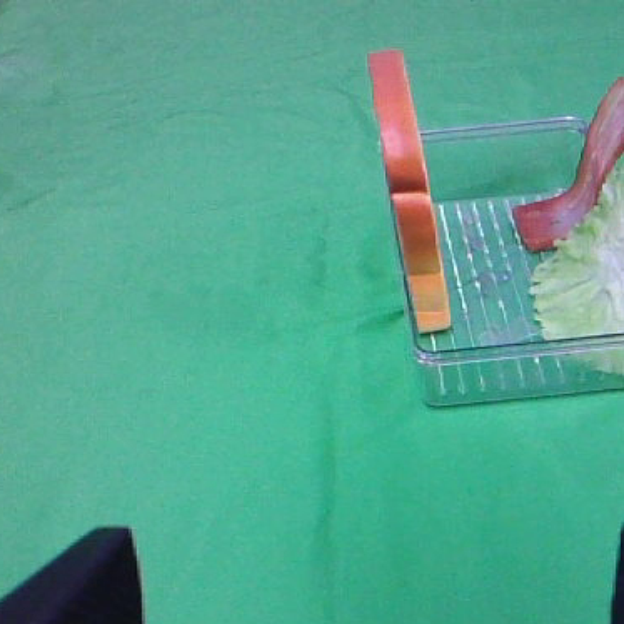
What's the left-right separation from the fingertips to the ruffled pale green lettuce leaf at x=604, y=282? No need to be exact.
Right by 14 centimeters.
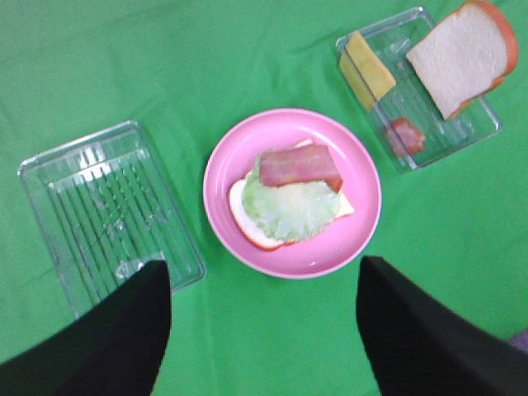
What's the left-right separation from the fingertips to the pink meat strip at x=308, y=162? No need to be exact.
Right by 6 centimeters.
